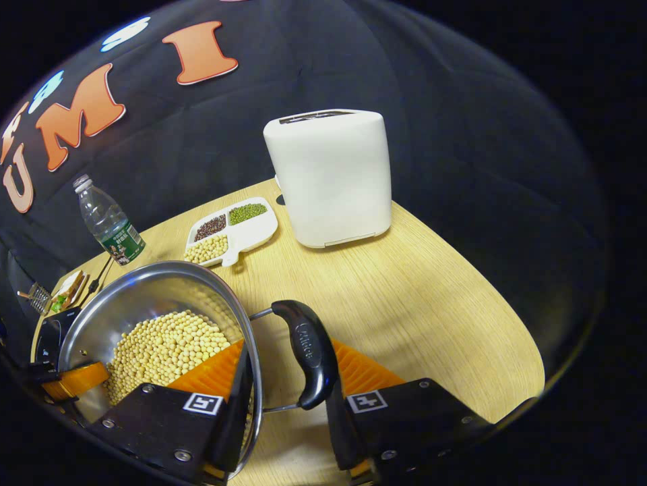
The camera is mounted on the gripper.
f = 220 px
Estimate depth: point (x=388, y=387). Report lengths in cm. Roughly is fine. Roughly 7 cm from the viewpoint.
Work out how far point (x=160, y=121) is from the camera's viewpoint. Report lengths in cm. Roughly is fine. Looks like 32 cm.
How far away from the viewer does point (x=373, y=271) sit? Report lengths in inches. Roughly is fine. 8 in from the camera.
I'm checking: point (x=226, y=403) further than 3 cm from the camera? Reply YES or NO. YES
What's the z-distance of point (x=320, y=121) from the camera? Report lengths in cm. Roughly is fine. 15 cm or so.
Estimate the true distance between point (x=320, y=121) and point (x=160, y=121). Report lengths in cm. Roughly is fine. approx 46 cm
